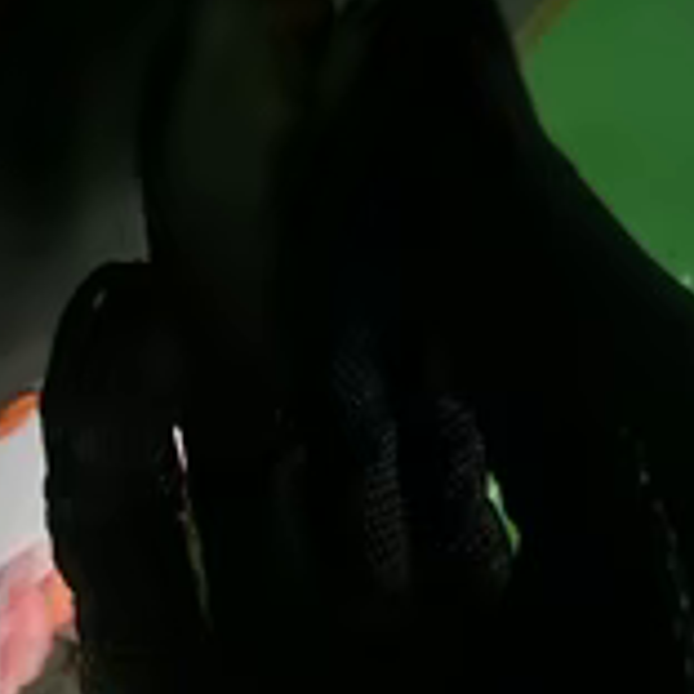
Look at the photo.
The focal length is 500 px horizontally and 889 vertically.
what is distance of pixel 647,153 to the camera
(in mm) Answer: 1172 mm.
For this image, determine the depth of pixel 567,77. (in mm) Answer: 1194 mm.
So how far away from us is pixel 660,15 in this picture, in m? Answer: 1.131 m.
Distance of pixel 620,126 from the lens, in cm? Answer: 117.9 cm.
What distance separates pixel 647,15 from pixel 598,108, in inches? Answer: 5.8 in.
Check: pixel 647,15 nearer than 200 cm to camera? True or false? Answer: True.
